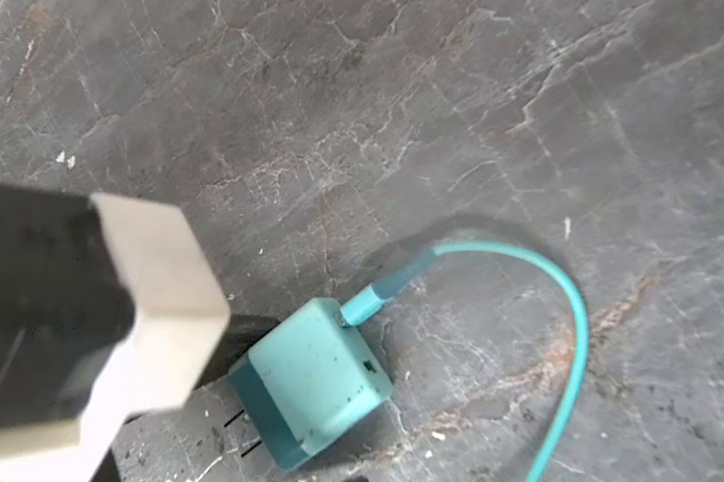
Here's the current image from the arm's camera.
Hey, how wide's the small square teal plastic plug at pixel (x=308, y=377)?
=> approx. 5.0 centimeters
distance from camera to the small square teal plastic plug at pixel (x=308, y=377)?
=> approx. 20.2 centimeters
